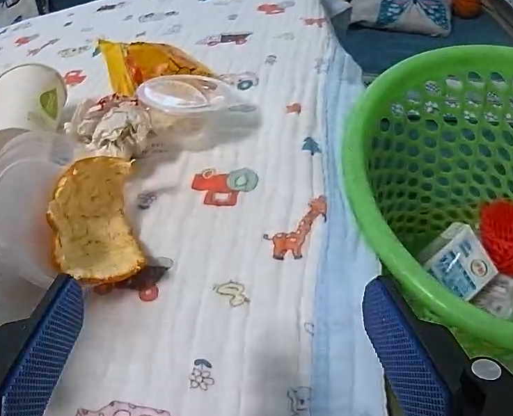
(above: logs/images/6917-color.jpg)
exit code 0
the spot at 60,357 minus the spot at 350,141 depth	-7.0 in.
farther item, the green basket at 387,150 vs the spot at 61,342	The green basket at 387,150.
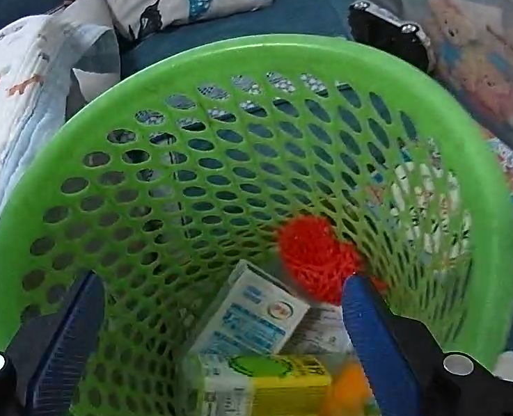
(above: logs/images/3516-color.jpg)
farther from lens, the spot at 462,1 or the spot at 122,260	The spot at 462,1.
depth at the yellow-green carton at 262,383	11.4 in.
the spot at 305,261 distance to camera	14.1 in.
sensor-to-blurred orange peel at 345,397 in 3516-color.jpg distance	11.0 in.
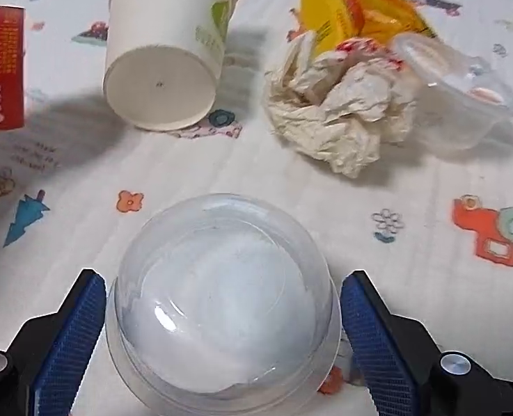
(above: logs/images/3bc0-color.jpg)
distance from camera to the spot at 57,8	11.8 in.
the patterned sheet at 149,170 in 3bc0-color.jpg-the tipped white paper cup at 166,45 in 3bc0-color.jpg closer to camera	The tipped white paper cup.
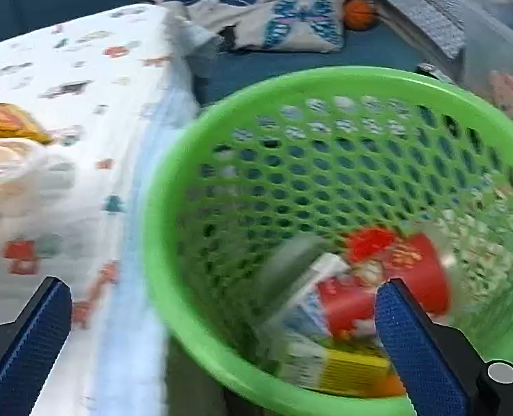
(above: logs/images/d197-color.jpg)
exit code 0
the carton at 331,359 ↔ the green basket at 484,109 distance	9.0 in.
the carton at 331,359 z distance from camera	13.1 in.
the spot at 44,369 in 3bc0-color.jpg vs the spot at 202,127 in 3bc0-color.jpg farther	The spot at 202,127 in 3bc0-color.jpg.
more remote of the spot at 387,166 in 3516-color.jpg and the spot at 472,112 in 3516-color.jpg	The spot at 472,112 in 3516-color.jpg.
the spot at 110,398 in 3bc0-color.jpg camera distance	5.1 in.
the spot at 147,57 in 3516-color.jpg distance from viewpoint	35.6 in.
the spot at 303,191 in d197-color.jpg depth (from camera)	15.8 in.
